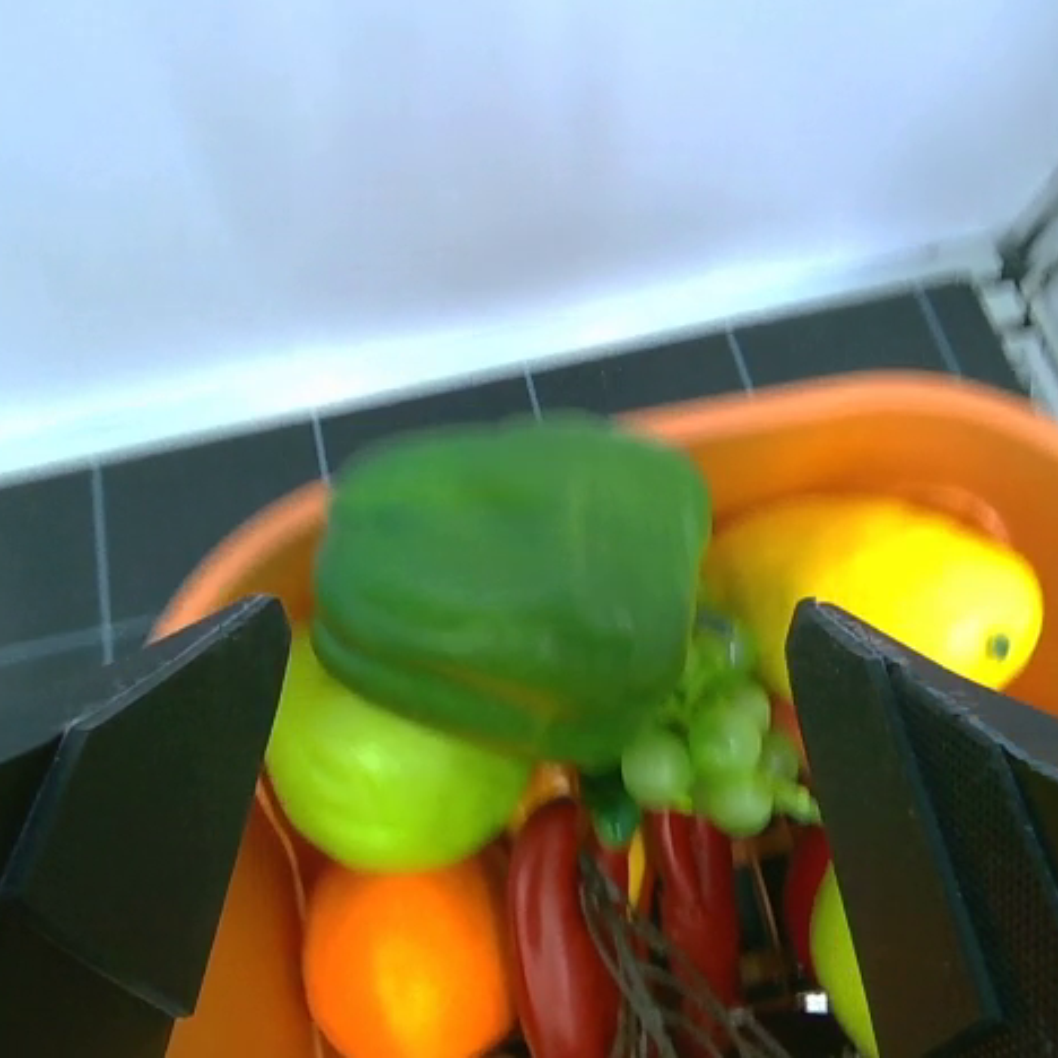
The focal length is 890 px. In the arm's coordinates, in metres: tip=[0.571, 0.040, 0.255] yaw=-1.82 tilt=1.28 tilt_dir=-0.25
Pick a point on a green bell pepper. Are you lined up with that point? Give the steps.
Green bell pepper: at (512, 570)
Where the gripper would land if lowered straight down: (534, 672)
Offset right in the picture ≈ -0.005 m
Offset up in the picture ≈ 0.019 m
Picture right, in the arm's axes = (cos(yaw), sin(yaw)) = (cos(-1.82), sin(-1.82)) = (-0.247, -0.969)
Picture up, in the arm's axes = (-sin(yaw), cos(yaw)) = (0.969, -0.247)
Move = offset right * picture right + offset up * picture up = -0.005 * (-0.247, -0.969) + 0.019 * (0.969, -0.247) = (0.020, 0.000) m
New position = tip + move = (0.571, 0.040) + (0.020, 0.000) = (0.591, 0.040) m
Length of the move = sqrt(0.020^2 + 0.000^2) = 0.02000 m
Lined up (within 0.02 m)? 0.02000 >= 0.02, so no
